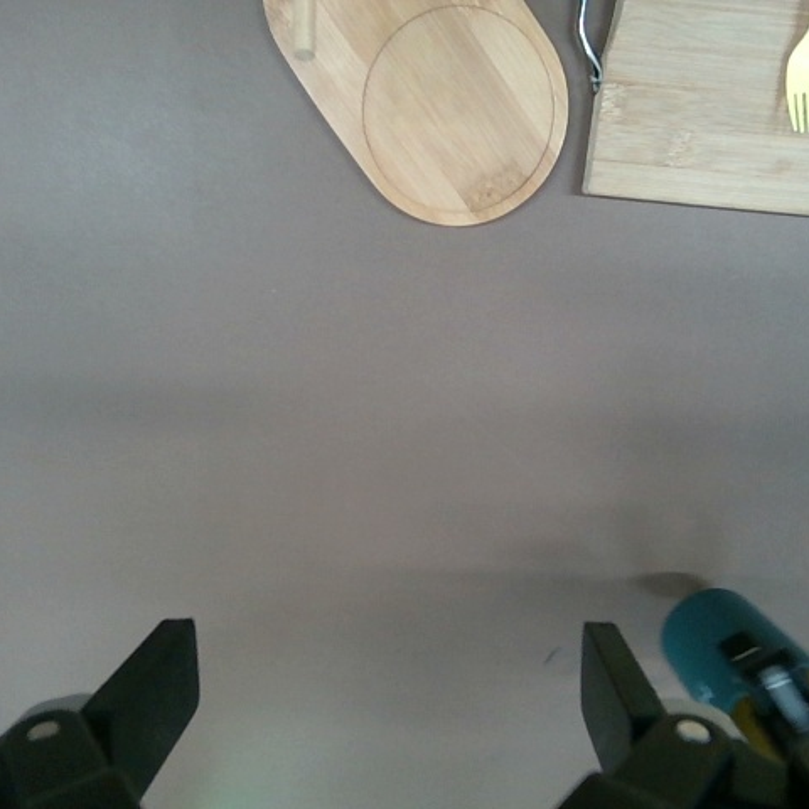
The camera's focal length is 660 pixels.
Is the bamboo cutting board @ x=442, y=93 less than 700 mm away from the gripper tips or not?
Answer: Yes
is the gripper right of the handle @ x=307, y=51
Answer: Yes
How far must the jaws travel forward to reach the level of the handle @ x=307, y=51? Give it in millimetres.
Answer: 253
